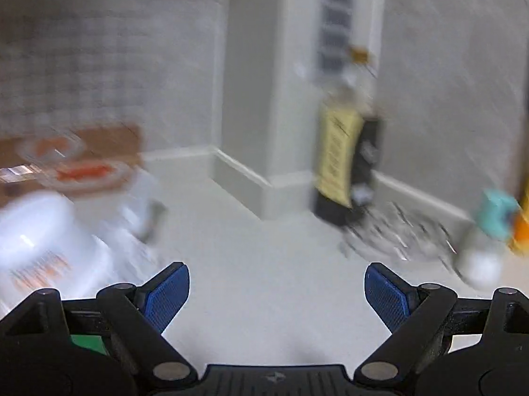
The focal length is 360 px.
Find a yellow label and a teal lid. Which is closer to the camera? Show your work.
Yellow label: pixel (341, 123), depth ≈ 48.5 cm
Teal lid: pixel (498, 208), depth ≈ 36.6 cm
Depths: 36.6 < 48.5
Answer: teal lid
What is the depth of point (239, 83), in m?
0.57
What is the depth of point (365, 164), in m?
0.50
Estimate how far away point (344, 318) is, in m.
0.34
